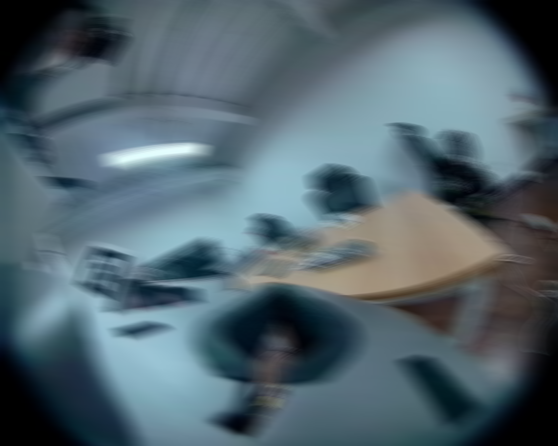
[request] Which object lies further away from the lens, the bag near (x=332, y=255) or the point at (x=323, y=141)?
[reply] point at (x=323, y=141)
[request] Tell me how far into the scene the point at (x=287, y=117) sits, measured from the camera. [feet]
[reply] 5.4
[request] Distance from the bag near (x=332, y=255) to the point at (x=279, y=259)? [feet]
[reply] 1.5
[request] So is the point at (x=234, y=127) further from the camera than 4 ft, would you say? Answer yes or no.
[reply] Yes.
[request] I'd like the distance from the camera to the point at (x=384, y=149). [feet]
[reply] 3.8
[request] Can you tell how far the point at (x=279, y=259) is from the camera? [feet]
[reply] 2.8
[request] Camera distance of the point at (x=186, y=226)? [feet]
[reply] 8.1
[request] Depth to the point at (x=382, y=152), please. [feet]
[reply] 3.9
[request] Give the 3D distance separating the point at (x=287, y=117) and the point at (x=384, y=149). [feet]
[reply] 4.5
